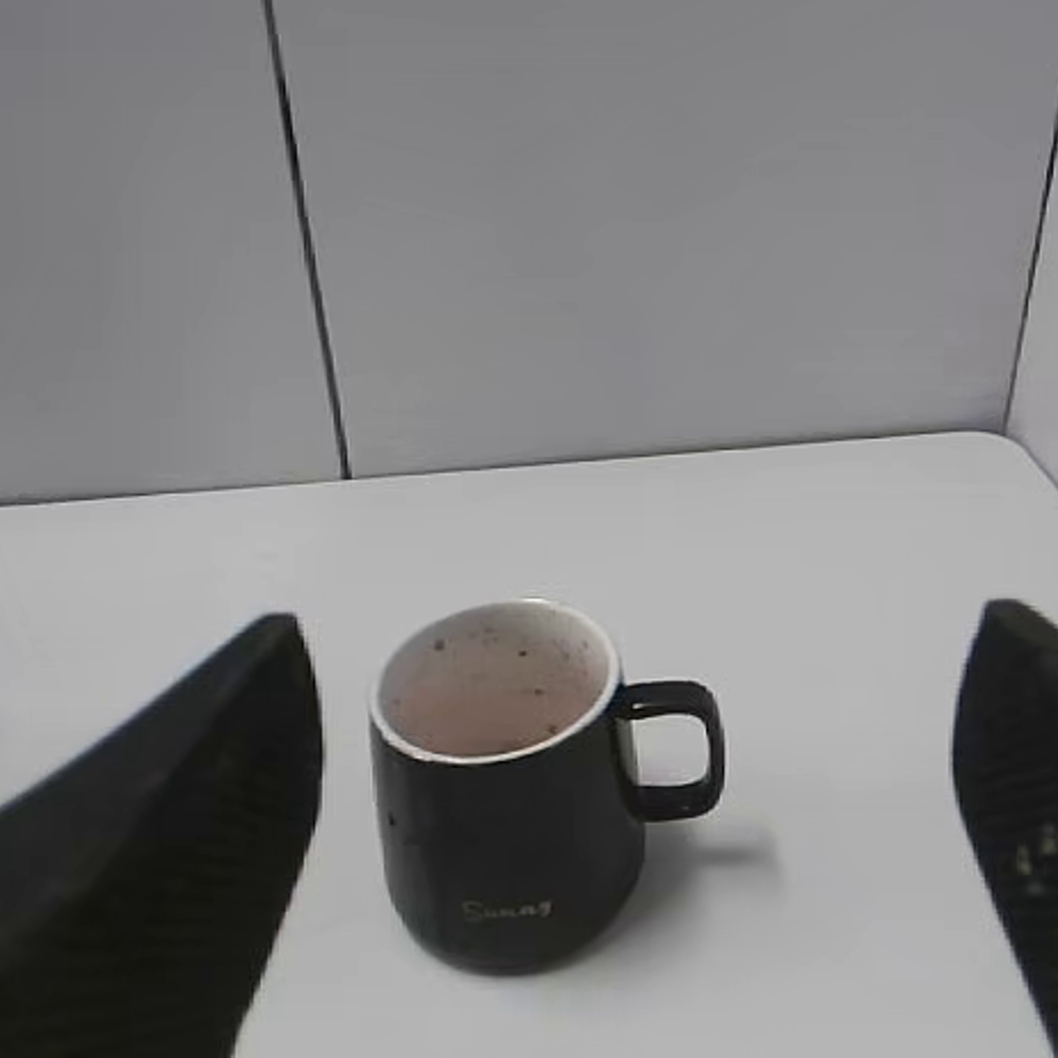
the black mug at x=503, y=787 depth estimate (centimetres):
32.2
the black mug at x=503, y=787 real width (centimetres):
11.0
